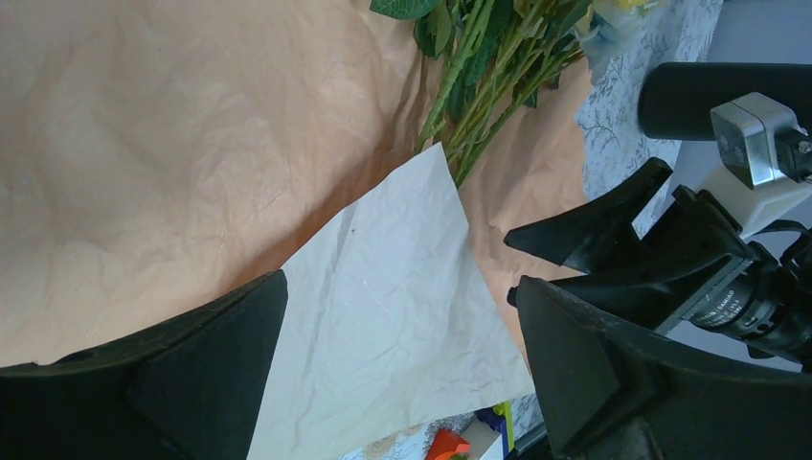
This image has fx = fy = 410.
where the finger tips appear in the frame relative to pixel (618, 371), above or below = Above.
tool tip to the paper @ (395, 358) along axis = 4.4 centimetres.
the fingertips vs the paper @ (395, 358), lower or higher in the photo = Higher.
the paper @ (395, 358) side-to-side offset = 0.7 centimetres left.
